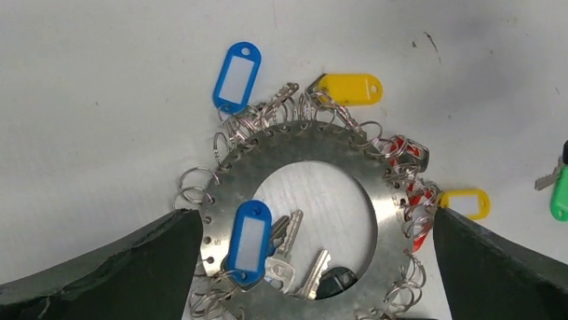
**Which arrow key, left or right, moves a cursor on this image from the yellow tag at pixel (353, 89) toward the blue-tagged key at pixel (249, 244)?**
Left

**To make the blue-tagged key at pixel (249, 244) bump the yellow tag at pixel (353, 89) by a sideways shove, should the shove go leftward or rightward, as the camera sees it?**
Rightward

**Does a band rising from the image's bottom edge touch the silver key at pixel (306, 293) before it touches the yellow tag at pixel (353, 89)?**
Yes

